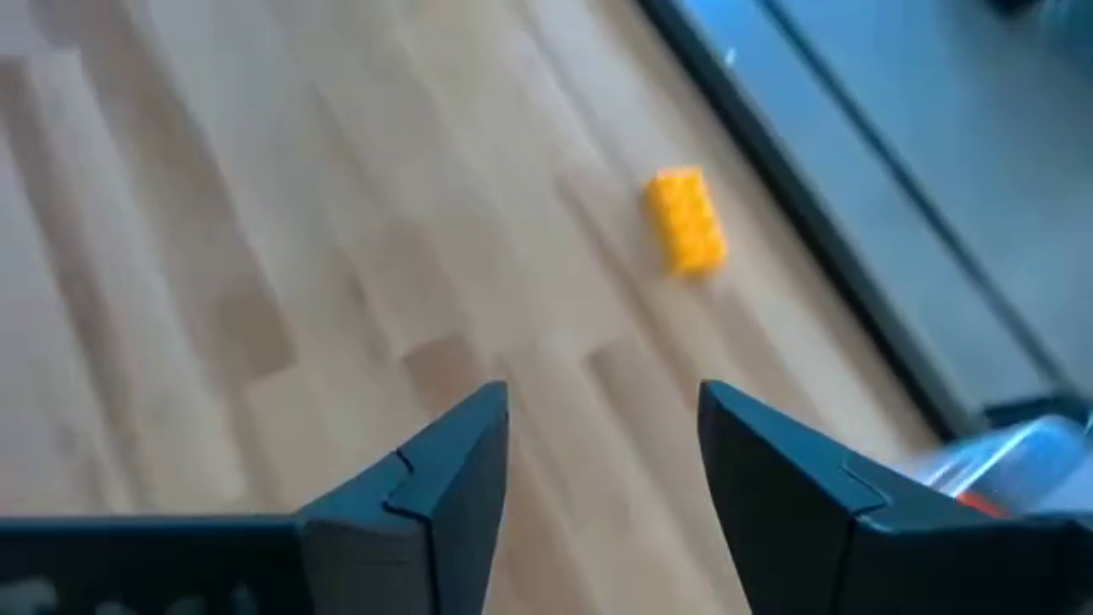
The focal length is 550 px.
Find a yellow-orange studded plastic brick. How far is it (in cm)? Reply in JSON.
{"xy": [685, 214], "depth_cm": 34.7}
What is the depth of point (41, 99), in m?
0.30
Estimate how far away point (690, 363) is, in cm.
33.8
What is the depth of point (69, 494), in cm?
24.2
